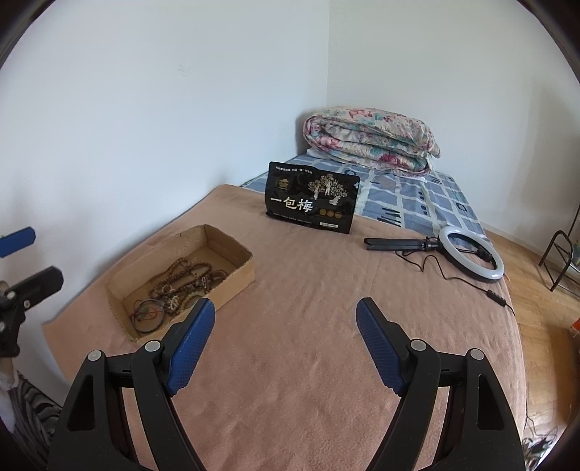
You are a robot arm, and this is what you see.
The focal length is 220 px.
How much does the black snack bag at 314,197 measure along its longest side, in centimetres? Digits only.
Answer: 23.6
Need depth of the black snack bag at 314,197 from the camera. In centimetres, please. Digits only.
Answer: 55.3
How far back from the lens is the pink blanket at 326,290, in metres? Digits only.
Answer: 0.409
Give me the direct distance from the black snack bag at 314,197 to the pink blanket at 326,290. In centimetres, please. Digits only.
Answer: 24.8
